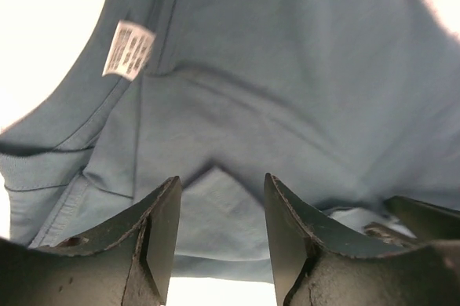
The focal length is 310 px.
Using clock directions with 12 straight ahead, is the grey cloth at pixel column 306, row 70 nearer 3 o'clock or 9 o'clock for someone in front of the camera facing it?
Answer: 9 o'clock
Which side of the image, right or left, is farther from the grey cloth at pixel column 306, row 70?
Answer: Left
